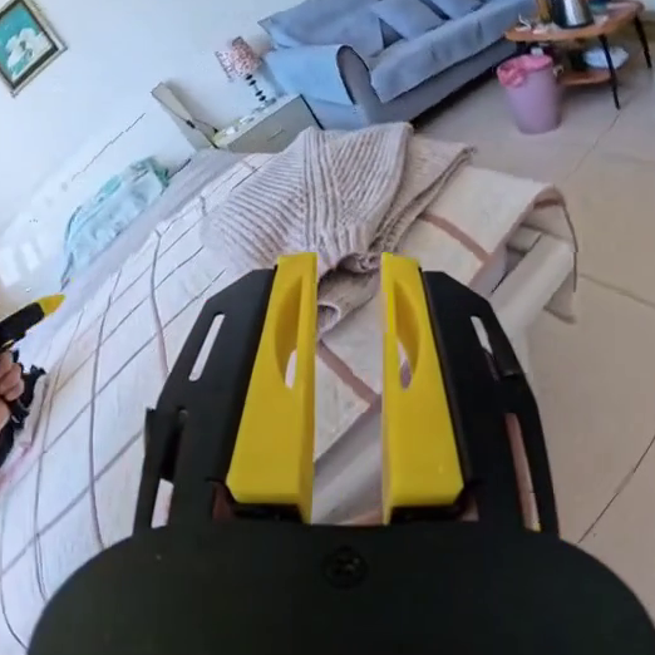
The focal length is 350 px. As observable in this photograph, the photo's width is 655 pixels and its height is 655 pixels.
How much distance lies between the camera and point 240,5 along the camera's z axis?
1653 millimetres

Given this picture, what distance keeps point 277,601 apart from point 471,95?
2480mm

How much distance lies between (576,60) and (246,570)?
7.072ft

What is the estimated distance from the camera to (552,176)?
1.090 meters

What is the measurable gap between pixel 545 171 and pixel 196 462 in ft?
4.965

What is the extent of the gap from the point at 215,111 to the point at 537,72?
190.5 cm

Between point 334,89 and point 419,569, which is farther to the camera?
point 334,89

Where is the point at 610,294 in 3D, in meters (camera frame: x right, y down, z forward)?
(0.754, -0.078, 0.743)

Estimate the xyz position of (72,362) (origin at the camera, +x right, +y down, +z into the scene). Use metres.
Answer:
(-0.628, 0.092, 0.735)

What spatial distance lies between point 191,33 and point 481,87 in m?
1.924

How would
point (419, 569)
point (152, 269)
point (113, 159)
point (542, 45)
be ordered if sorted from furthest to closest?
point (113, 159) > point (542, 45) > point (152, 269) > point (419, 569)

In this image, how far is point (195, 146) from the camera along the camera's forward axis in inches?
78.17

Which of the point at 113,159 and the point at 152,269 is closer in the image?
the point at 152,269

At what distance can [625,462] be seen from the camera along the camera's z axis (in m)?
0.525

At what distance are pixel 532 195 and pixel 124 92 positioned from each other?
243.0 centimetres

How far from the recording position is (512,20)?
5.068ft

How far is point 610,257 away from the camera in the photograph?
2.601 ft

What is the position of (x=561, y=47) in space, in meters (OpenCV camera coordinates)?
(1.193, -1.436, 1.177)

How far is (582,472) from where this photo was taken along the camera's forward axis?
569 millimetres

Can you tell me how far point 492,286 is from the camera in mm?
352

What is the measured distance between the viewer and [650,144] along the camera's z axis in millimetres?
905

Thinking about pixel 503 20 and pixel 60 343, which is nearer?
pixel 60 343

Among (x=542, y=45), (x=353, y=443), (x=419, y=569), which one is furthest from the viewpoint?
(x=542, y=45)
